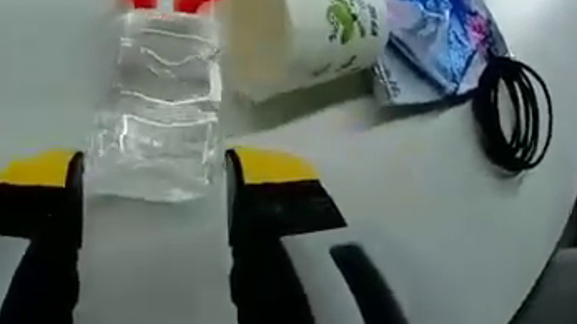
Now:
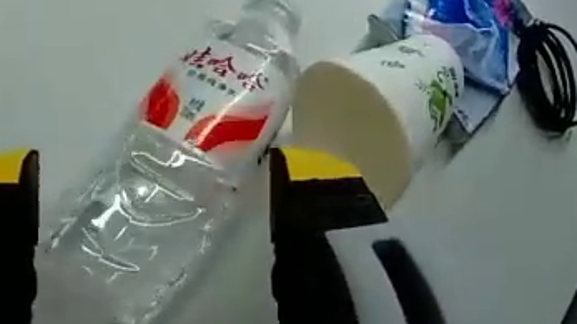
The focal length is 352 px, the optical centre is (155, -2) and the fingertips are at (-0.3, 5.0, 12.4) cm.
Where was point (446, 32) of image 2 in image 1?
[399, 10]
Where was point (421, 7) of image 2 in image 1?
out of view
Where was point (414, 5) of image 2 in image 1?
out of view
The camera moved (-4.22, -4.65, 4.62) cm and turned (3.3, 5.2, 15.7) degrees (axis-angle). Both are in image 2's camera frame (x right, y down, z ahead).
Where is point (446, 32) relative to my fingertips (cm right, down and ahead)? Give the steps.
Same point in image 1: (399, 10)
Lens distortion: too large to triangulate
Depth by eye ≈ 17.0 cm
Right of the camera ≈ 19.0 cm
Down from the camera ≈ 2.2 cm
From the fingertips = (right, down, depth) − fingertips = (19.0, 2.2, 17.0) − (-0.3, 5.0, 12.4) = (19.3, -2.8, 4.6) cm
Would the fingertips close on that exact spot? no
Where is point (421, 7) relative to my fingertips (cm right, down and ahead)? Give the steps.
Same point in image 1: out of view, so can't triangulate
Depth by eye ≈ 20.3 cm
Right of the camera ≈ 19.5 cm
Down from the camera ≈ 0.6 cm
From the fingertips = (right, down, depth) − fingertips = (19.5, 0.6, 20.3) − (-0.3, 5.0, 12.4) = (19.8, -4.4, 7.9) cm
Would the fingertips close on that exact spot? no
